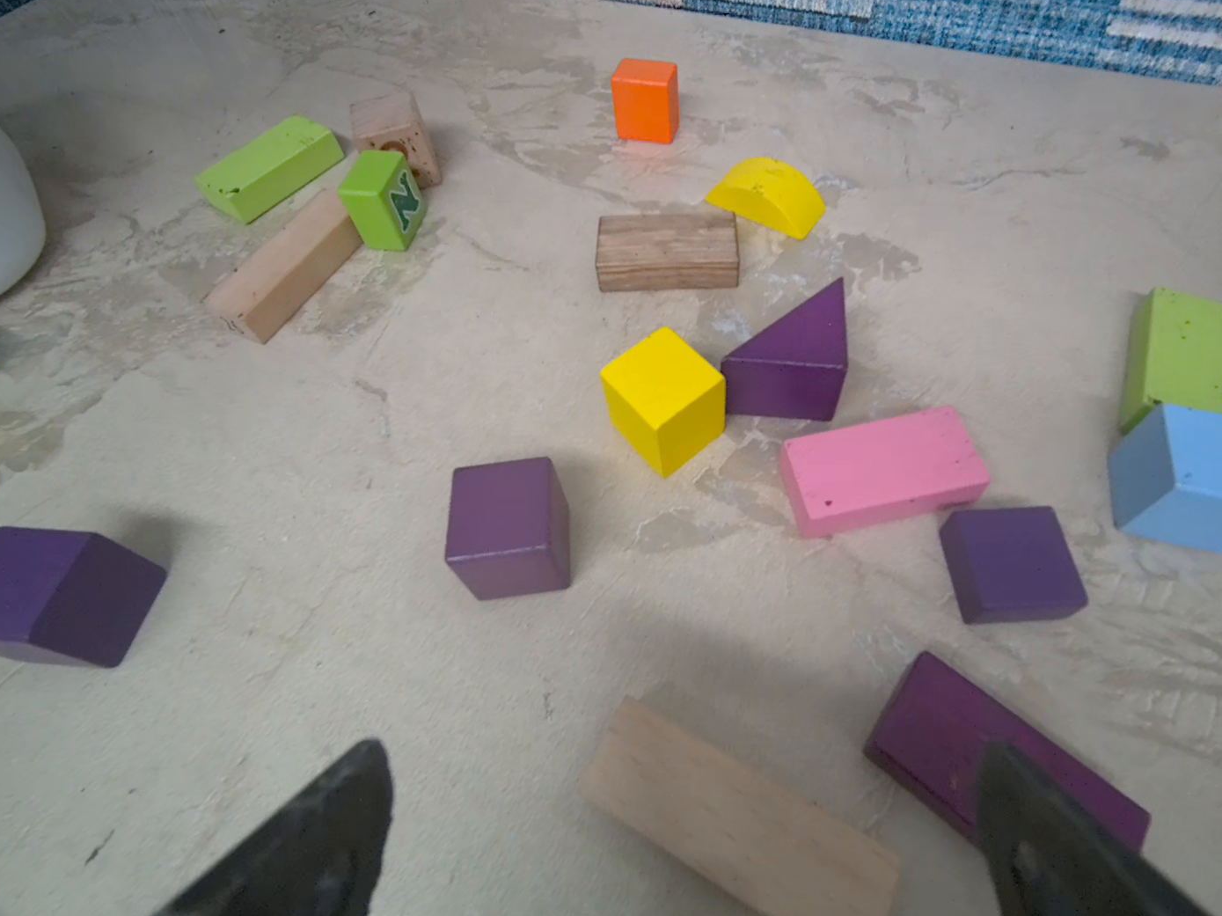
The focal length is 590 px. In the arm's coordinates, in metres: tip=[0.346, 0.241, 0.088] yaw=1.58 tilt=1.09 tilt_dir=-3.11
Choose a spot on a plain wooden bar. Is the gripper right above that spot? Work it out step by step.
Plain wooden bar: pixel (741, 828)
Where the gripper would land: (695, 828)
Error right in the image ≈ 0.011 m
Error up in the image ≈ 0.000 m
Image right, in the arm's axes = (cos(yaw), sin(yaw)) = (cos(1.58), sin(1.58)) = (-0.009, 1.000)
Image up, in the arm's axes = (-sin(yaw), cos(yaw)) = (-1.000, -0.009)
Move = error right × image right + error up × image up = 0.011 × (-0.009, 1.000) + 0.000 × (-1.000, -0.009) = (0.000, 0.011) m
Target = tip + move = (0.346, 0.241) + (0.000, 0.011) = (0.346, 0.252) m
Length of the move = √(0.000² + 0.011²) = 0.011 m
Lined up (within 0.02 m)? 0.011 < 0.02, so yes
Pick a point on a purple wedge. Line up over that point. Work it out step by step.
Purple wedge: pixel (790, 362)
Where the gripper would land: (695, 828)
Error right in the image ≈ 0.032 m
Error up in the image ≈ 0.123 m
Image right, in the arm's axes = (cos(yaw), sin(yaw)) = (cos(1.58), sin(1.58)) = (-0.009, 1.000)
Image up, in the arm's axes = (-sin(yaw), cos(yaw)) = (-1.000, -0.009)
Move = error right × image right + error up × image up = 0.032 × (-0.009, 1.000) + 0.123 × (-1.000, -0.009) = (-0.123, 0.031) m
Target = tip + move = (0.346, 0.241) + (-0.123, 0.031) = (0.223, 0.272) m
Length of the move = √((-0.123)² + 0.031²) = 0.127 m
Already lined up (within 0.02 m)? 0.127 ≥ 0.02, so no
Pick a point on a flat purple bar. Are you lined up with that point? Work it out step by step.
Flat purple bar: pixel (947, 729)
Where the gripper would land: (695, 828)
Error right in the image ≈ 0.065 m
Error up in the image ≈ 0.020 m
Image right, in the arm's axes = (cos(yaw), sin(yaw)) = (cos(1.58), sin(1.58)) = (-0.009, 1.000)
Image up, in the arm's axes = (-sin(yaw), cos(yaw)) = (-1.000, -0.009)
Move = error right × image right + error up × image up = 0.065 × (-0.009, 1.000) + 0.020 × (-1.000, -0.009) = (-0.021, 0.065) m
Target = tip + move = (0.346, 0.241) + (-0.021, 0.065) = (0.325, 0.306) m
Length of the move = √((-0.021)² + 0.065²) = 0.068 m
Lined up (within 0.02 m)? 0.068 ≥ 0.02, so no
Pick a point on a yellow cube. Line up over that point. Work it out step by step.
Yellow cube: pixel (661, 399)
Where the gripper would land: (695, 828)
Error right in the image ≈ -0.010 m
Error up in the image ≈ 0.108 m
Image right, in the arm's axes = (cos(yaw), sin(yaw)) = (cos(1.58), sin(1.58)) = (-0.009, 1.000)
Image up, in the arm's axes = (-sin(yaw), cos(yaw)) = (-1.000, -0.009)
Move = error right × image right + error up × image up = -0.010 × (-0.009, 1.000) + 0.108 × (-1.000, -0.009) = (-0.108, -0.011) m
Target = tip + move = (0.346, 0.241) + (-0.108, -0.011) = (0.238, 0.230) m
Length of the move = √((-0.108)² + (-0.011)²) = 0.109 m
Already lined up (within 0.02 m)? 0.109 ≥ 0.02, so no
